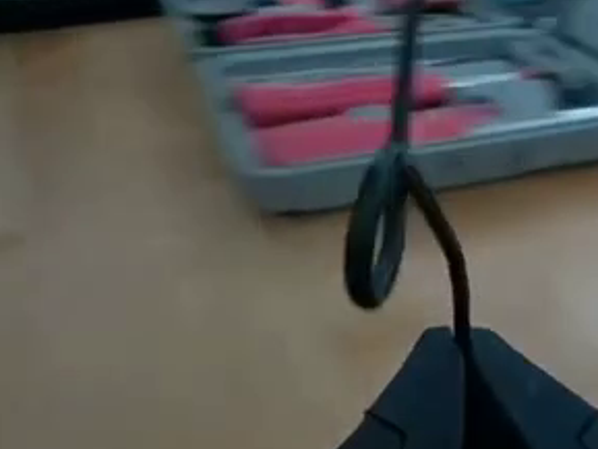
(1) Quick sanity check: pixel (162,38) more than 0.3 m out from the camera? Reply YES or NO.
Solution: YES.
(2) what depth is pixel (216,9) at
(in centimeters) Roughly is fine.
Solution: Approx. 43 cm.
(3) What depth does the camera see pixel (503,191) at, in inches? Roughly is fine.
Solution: Approx. 12 in.
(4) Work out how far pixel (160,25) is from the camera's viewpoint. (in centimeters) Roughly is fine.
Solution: Approx. 46 cm.
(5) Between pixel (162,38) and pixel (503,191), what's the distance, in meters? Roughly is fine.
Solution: Approx. 0.26 m.
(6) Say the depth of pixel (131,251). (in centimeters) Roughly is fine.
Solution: Approx. 27 cm.
